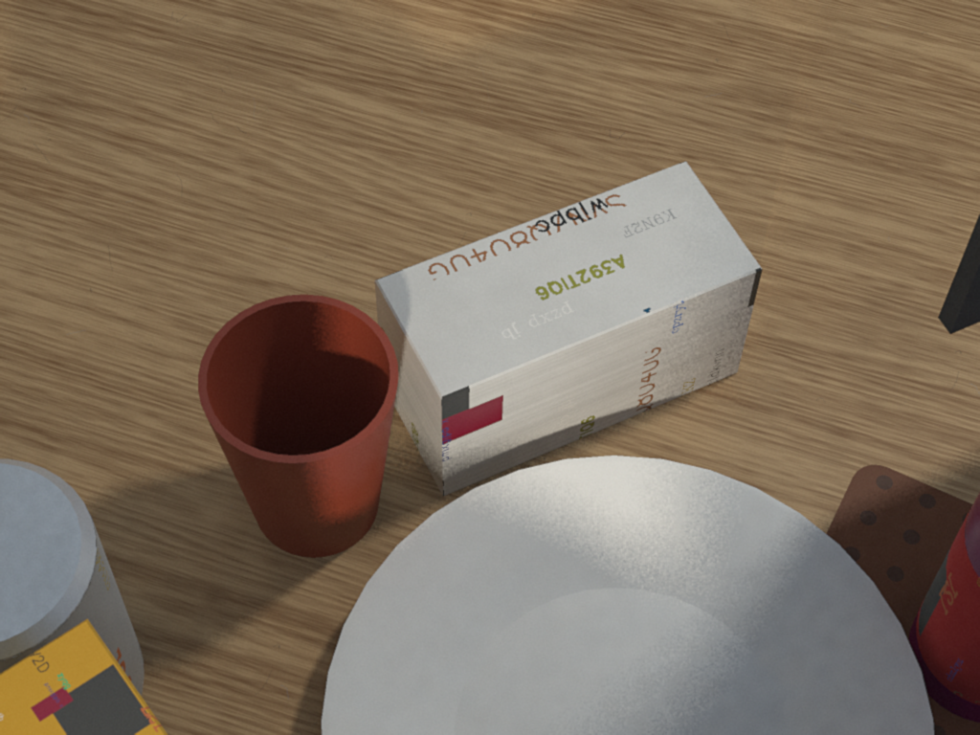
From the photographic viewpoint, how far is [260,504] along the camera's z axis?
647mm

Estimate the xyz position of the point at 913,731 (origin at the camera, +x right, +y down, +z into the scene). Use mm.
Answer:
(150, 129, 623)

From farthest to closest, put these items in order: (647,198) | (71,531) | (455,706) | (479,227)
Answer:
(479,227), (647,198), (455,706), (71,531)

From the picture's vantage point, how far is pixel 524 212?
777 mm

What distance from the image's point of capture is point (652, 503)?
67.8 cm

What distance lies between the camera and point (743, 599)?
66.7 centimetres

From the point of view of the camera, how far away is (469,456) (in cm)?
68.1

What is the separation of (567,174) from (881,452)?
190mm

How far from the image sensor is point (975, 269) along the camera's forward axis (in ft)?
1.94

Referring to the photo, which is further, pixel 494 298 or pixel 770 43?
pixel 770 43

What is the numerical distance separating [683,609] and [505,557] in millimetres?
71

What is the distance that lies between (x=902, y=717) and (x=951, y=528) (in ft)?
0.32

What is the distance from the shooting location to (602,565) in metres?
0.68

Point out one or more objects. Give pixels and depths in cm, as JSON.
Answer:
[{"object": "cup", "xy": [303, 406], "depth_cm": 68.3}]

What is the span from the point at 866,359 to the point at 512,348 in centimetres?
17.4

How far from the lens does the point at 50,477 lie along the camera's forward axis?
577 millimetres

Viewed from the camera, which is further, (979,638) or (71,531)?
(979,638)

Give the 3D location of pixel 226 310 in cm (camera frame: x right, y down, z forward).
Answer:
(-11.2, -2.4, 74.6)
